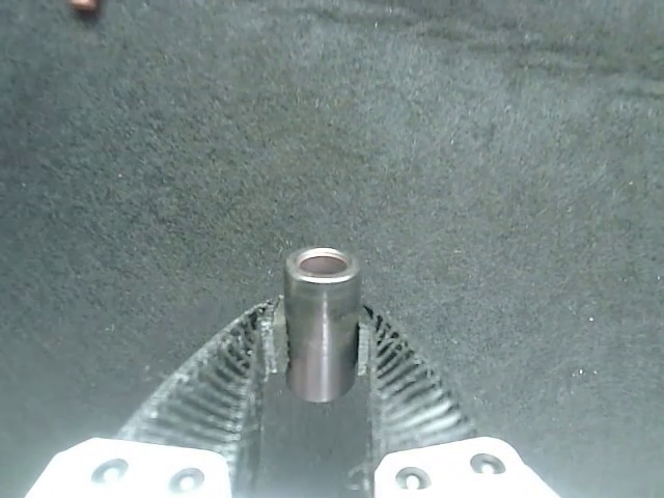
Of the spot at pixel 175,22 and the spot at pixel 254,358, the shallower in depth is the spot at pixel 254,358.
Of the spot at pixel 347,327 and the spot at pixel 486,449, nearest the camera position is the spot at pixel 486,449.
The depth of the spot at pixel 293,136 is 16.8 cm.
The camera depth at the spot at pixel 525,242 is 16.9 cm.
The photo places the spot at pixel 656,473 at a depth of 17.0 cm.
